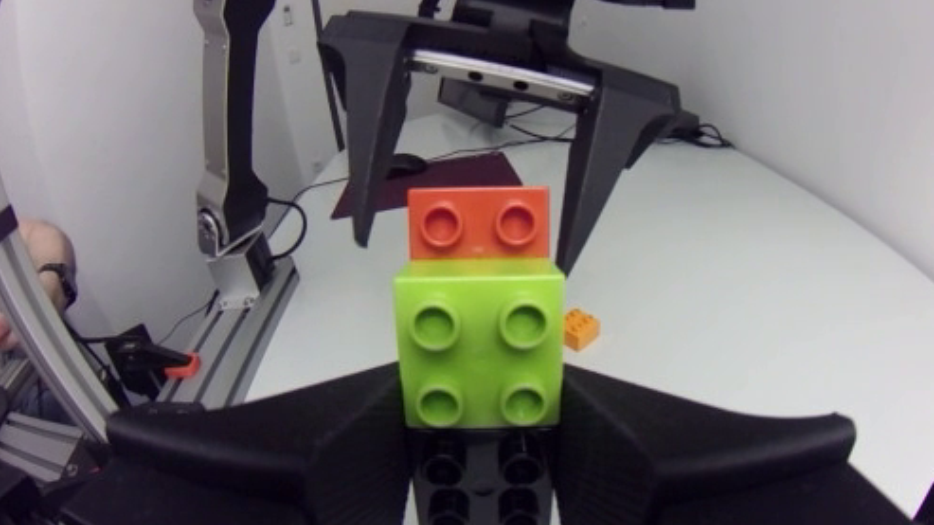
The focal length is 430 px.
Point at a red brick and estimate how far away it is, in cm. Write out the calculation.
Location: (482, 222)
Endpoints: (408, 224), (550, 221)
Span in the image = √((550 - 408)² + (224 - 221)²) = 142 px
Actual span ≈ 3.3 cm
Depth = focal length × actual span / span in the image = 430 × 3.3 / 142 = 10.0 cm
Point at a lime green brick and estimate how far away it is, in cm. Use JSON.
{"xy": [480, 345], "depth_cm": 8.2}
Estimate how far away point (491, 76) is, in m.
0.17
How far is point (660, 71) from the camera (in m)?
1.19
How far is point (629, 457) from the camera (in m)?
0.05
